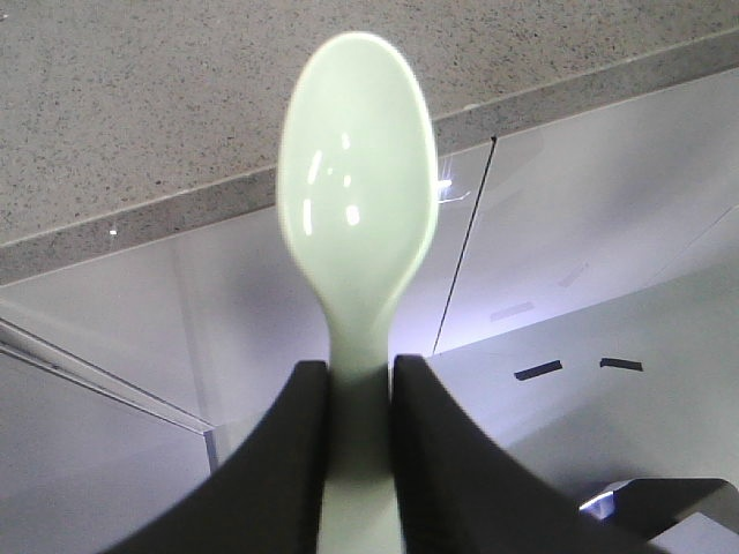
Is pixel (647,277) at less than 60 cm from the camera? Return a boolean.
False
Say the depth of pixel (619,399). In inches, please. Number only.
43.5
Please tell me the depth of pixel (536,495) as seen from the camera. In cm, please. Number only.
7.1
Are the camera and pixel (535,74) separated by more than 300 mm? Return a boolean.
True
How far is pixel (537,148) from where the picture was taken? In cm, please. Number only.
44.7
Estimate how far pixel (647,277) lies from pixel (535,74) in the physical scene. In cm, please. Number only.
79.5
